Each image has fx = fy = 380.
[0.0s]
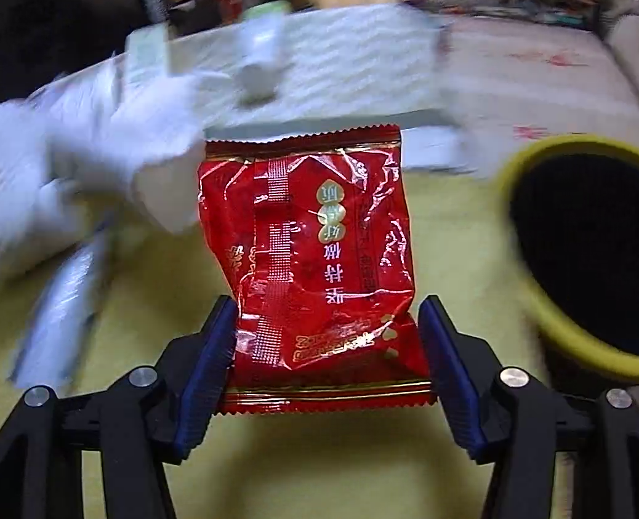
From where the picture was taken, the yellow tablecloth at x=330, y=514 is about 4.6 in away.
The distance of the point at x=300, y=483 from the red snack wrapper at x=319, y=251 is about 3.5 in.
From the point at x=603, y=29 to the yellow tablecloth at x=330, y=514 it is 95.8 in.
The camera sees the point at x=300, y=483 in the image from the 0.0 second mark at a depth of 5.0 in.
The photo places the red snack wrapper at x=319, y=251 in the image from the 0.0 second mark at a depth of 5.0 in.
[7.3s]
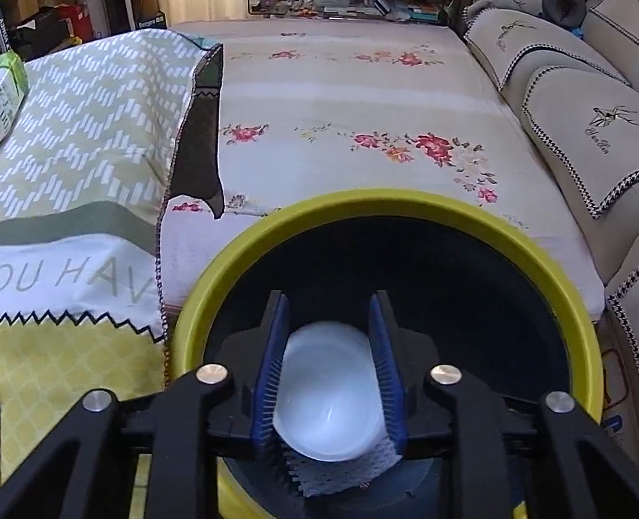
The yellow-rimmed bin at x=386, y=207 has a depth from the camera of 9.7 in.
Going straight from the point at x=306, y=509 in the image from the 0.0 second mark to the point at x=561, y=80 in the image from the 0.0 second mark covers 66.7 in.
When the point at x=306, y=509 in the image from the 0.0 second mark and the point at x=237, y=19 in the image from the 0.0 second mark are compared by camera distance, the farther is the point at x=237, y=19 in the image from the 0.0 second mark.
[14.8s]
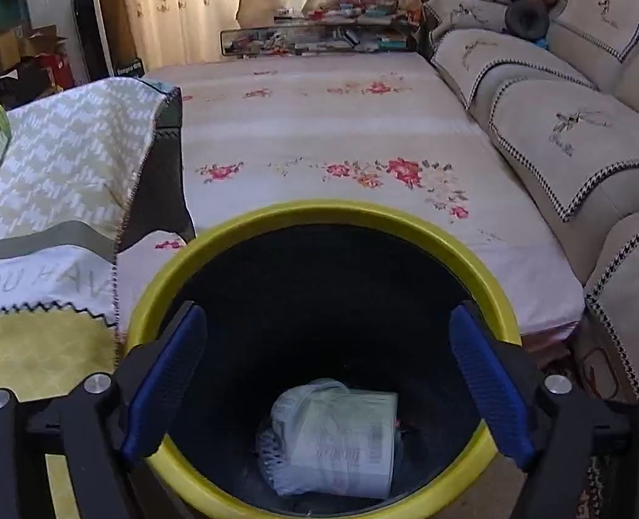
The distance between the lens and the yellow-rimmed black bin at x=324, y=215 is 11.2 in.
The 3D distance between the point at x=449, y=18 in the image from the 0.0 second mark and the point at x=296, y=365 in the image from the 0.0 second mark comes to 94.2 in.
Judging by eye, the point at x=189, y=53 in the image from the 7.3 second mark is 13.0 in from the camera.
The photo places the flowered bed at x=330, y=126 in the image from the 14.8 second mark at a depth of 54.2 in.
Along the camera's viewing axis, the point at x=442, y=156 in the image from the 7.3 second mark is 41.6 in out.
